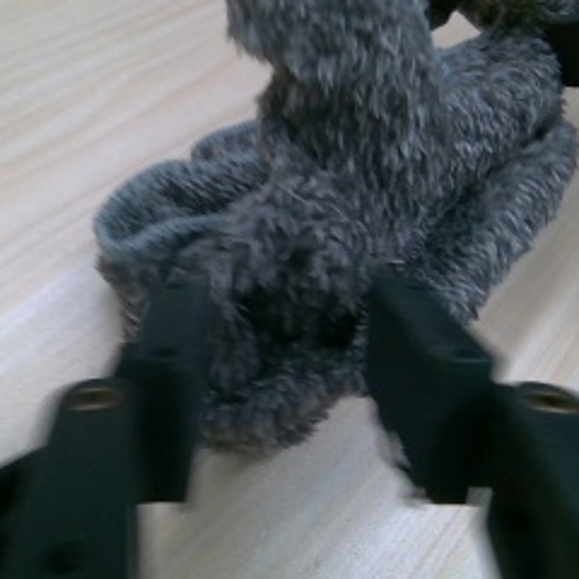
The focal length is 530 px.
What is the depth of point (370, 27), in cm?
10.3
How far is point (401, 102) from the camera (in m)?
0.12
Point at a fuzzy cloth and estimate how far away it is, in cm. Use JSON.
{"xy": [336, 227], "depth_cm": 11.6}
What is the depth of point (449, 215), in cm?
14.9
